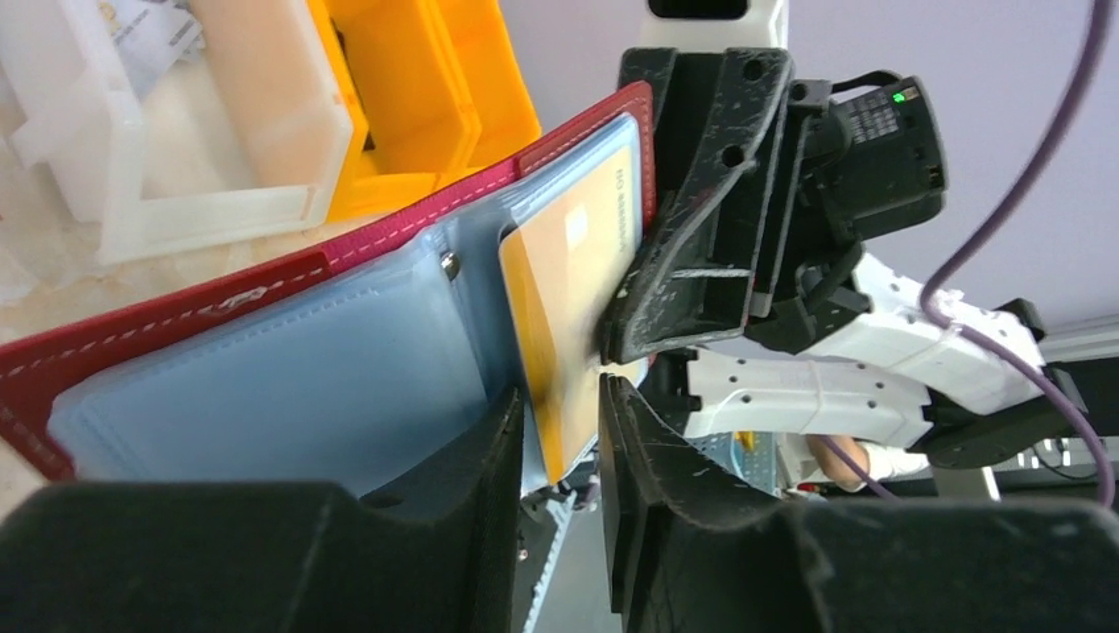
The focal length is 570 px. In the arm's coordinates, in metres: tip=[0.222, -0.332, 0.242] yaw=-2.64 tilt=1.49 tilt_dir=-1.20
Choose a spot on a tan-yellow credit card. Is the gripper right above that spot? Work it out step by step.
Tan-yellow credit card: pixel (569, 251)
Going straight down, the gripper lands at: (137, 499)
Gap right in the picture ≈ -0.024 m (measured in the arm's xy plane; from this camera angle, the point appears right of the landing spot)
Gap up in the picture ≈ 0.025 m
Picture right, in the arm's axes = (cos(yaw), sin(yaw)) = (cos(-2.64), sin(-2.64)) = (-0.877, -0.481)
Picture up, in the arm's axes = (-sin(yaw), cos(yaw)) = (0.481, -0.877)
Move = gap right × picture right + gap up × picture up = -0.024 × (-0.877, -0.481) + 0.025 × (0.481, -0.877) = (0.033, -0.010) m
Goal = tip + move = (0.222, -0.332) + (0.033, -0.010) = (0.255, -0.342) m
Length of the move = √(0.033² + (-0.010)²) = 0.034 m
Lined up (within 0.02 m)? 0.034 ≥ 0.02, so no
